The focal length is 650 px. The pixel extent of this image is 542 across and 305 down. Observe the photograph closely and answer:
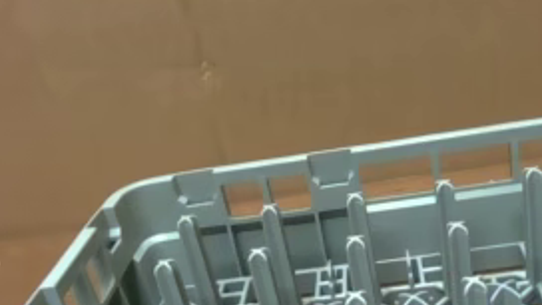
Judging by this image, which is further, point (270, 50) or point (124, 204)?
point (270, 50)

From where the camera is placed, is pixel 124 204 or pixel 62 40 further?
pixel 62 40

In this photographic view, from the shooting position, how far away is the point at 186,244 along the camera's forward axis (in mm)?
427

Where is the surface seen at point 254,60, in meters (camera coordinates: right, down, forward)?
(-0.014, -0.081, 0.597)

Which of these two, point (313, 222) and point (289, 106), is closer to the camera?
point (313, 222)

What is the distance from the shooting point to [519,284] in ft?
1.330

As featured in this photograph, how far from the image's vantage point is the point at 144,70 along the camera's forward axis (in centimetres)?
61.2

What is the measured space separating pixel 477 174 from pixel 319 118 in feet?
0.512

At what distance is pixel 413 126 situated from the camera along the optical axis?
1.976ft

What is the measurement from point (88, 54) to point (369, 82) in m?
0.257

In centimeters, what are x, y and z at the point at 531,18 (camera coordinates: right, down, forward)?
(22.6, -11.5, 55.6)

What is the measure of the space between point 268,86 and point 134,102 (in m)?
0.127

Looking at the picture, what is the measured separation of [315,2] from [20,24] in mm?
266

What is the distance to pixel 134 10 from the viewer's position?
593mm

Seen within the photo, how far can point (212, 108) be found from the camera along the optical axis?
61.8 centimetres

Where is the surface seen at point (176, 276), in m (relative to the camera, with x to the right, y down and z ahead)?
(-0.054, 0.073, 0.378)

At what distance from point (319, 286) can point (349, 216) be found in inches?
2.28

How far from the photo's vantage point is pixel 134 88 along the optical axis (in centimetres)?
61.9

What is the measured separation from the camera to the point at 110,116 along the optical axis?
632 mm

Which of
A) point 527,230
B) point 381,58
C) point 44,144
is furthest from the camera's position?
point 44,144

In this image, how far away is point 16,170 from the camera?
2.180ft

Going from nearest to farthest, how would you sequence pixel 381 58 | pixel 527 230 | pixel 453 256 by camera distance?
pixel 453 256 → pixel 527 230 → pixel 381 58

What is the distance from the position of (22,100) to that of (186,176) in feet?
0.874
